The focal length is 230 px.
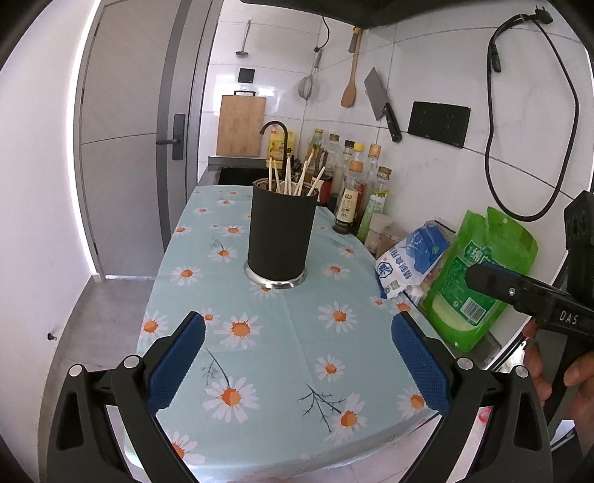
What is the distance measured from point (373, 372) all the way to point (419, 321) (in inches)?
5.94

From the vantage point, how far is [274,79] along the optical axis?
1.091 metres

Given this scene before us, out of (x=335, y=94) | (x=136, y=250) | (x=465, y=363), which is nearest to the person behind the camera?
(x=465, y=363)

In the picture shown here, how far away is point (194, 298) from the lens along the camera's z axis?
33.7cm

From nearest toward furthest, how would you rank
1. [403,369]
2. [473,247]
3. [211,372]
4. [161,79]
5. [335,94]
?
[211,372] < [403,369] < [473,247] < [335,94] < [161,79]

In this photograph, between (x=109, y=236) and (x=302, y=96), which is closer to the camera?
(x=302, y=96)

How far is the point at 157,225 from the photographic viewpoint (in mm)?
1358

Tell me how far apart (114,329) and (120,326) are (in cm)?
4.9

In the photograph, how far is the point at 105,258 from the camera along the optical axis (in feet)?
4.340

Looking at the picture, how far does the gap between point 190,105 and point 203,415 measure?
1390 millimetres

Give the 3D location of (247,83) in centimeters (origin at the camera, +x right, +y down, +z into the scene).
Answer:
(-27.7, -88.6, 106.9)

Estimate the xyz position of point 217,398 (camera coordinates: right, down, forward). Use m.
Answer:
(-0.088, 0.173, 0.204)

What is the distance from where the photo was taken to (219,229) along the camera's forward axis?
0.552 metres

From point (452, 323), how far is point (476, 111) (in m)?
0.391

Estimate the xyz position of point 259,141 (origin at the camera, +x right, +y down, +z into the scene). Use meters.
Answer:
(-0.218, -0.577, 1.252)

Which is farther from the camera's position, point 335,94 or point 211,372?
point 335,94

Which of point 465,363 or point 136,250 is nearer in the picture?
point 465,363

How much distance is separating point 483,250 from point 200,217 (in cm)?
64.9

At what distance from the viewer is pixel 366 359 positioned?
0.925 feet

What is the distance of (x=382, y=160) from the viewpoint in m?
0.595

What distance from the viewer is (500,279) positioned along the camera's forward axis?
107 millimetres

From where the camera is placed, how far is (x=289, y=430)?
0.604ft

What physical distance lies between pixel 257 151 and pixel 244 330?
46.60 inches
